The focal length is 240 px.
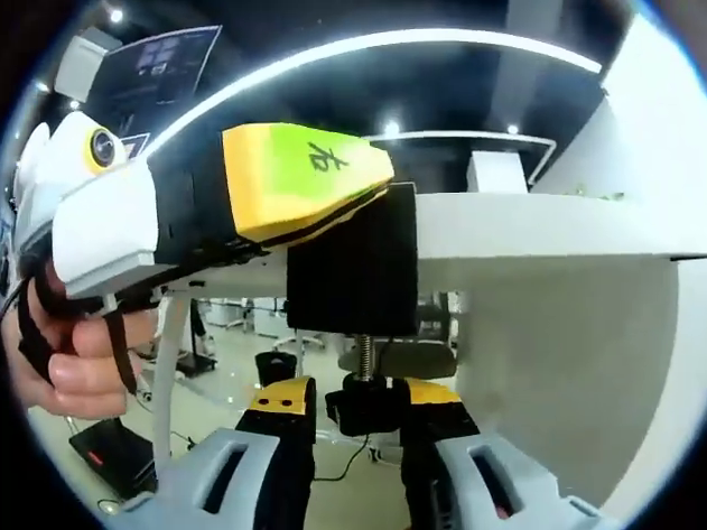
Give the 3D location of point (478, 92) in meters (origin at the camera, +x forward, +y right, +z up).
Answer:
(2.027, 1.511, 2.129)

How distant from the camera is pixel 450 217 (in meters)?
0.075

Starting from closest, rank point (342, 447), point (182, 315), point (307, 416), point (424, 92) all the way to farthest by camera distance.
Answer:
1. point (307, 416)
2. point (182, 315)
3. point (342, 447)
4. point (424, 92)

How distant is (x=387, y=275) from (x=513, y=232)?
0.048m

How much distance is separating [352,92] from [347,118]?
1.557 ft

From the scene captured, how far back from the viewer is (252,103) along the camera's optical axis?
2360mm

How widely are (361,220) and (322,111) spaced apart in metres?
3.312

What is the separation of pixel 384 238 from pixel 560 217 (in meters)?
0.069

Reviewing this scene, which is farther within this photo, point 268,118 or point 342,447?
point 268,118

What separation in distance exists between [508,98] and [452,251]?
3405 millimetres

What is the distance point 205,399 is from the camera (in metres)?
1.105

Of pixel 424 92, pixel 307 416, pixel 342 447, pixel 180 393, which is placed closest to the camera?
pixel 307 416

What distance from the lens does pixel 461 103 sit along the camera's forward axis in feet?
7.553

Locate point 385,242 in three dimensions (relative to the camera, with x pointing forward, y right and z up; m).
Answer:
(0.078, 0.011, 0.007)

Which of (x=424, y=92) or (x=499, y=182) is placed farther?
(x=499, y=182)

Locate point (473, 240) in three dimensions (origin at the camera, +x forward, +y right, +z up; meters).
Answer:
(0.073, 0.040, 0.008)

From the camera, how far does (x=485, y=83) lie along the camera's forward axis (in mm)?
1849

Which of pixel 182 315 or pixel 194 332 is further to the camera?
pixel 194 332

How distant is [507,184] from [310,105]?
285.6 cm

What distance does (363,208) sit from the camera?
0.081m

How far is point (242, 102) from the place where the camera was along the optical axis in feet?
7.552

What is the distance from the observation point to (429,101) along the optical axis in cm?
237.6

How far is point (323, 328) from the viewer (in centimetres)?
8.2
